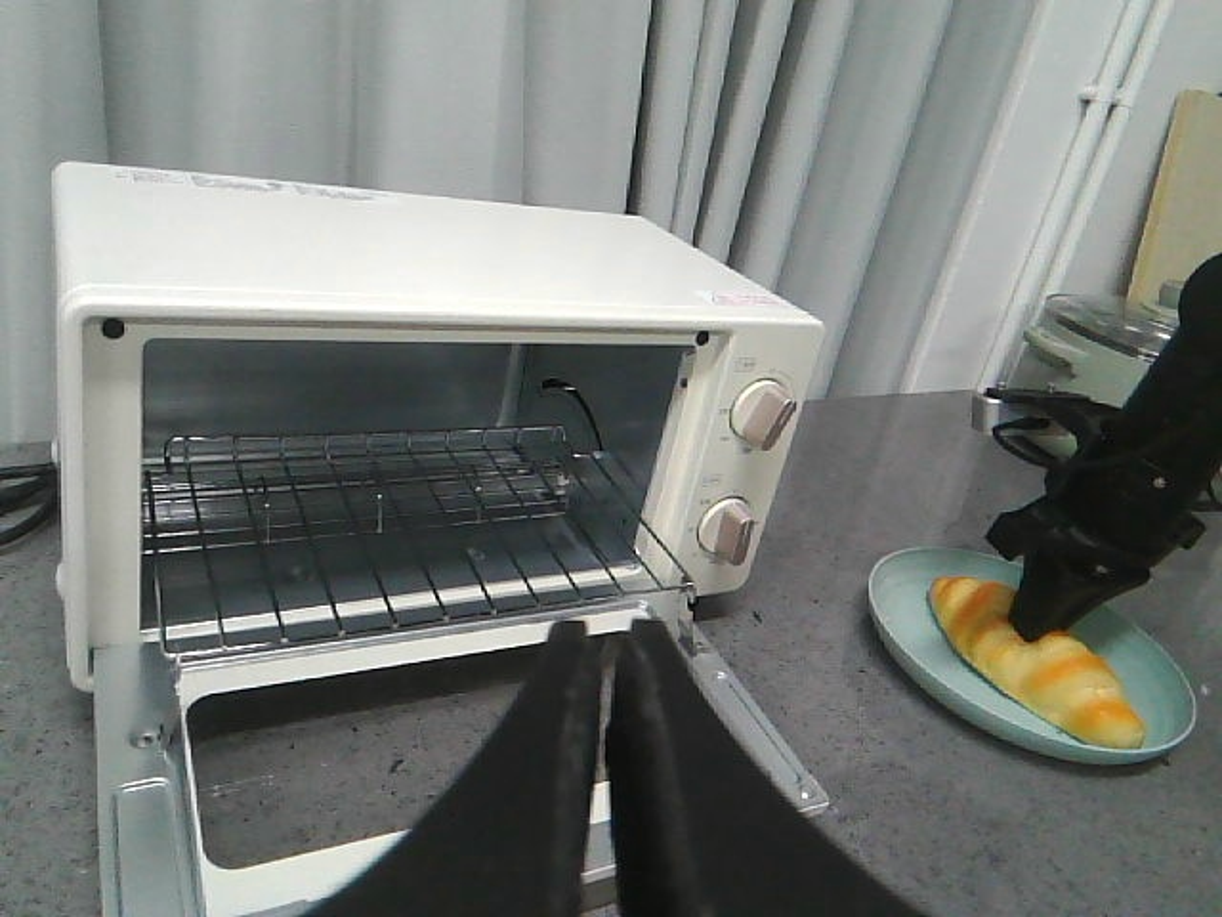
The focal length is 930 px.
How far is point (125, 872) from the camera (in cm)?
32.1
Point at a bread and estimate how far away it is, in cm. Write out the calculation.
Location: (1054, 677)
Edges: (1010, 697), (1062, 630)
Apparent size = sqrt((1062 - 1010)**2 + (697 - 630)**2) = 85 px
Real size ~ 5.1 cm
Depth = focal length * real size / apparent size = 930 * 5.1 / 85 = 55.8 cm
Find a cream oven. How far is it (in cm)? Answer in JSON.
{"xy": [379, 430], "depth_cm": 62.9}
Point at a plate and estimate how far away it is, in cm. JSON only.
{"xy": [1156, 686], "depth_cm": 58.7}
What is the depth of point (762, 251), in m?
0.876
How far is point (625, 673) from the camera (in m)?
0.099
